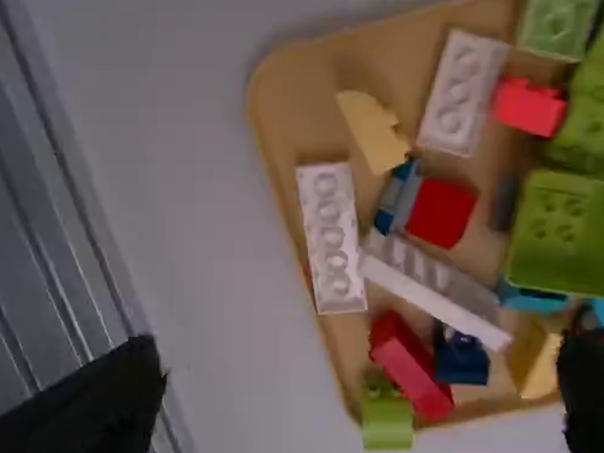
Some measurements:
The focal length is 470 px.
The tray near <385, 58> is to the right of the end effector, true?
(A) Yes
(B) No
A
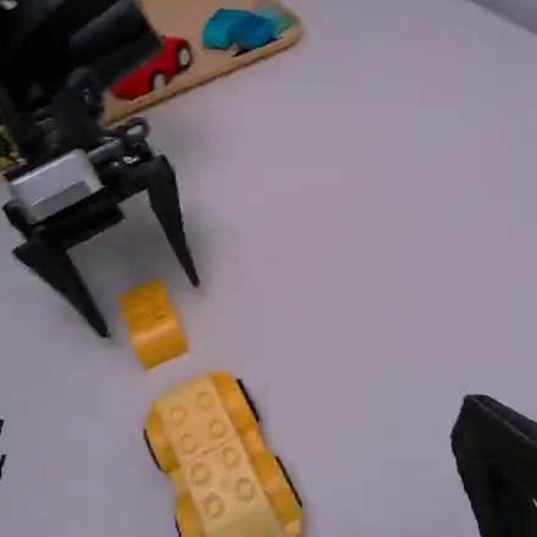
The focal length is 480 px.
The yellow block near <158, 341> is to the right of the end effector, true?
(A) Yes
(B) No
B
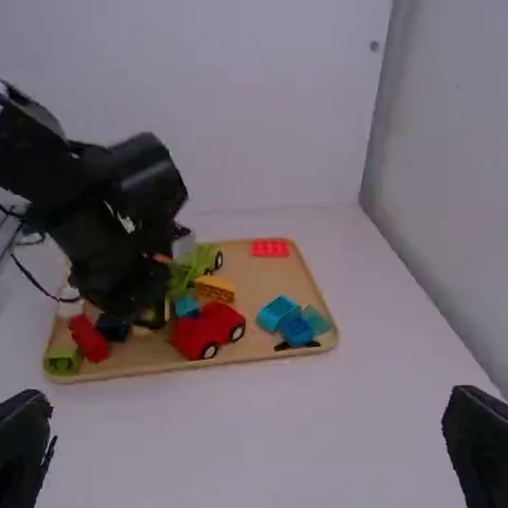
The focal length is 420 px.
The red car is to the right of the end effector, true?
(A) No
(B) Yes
A
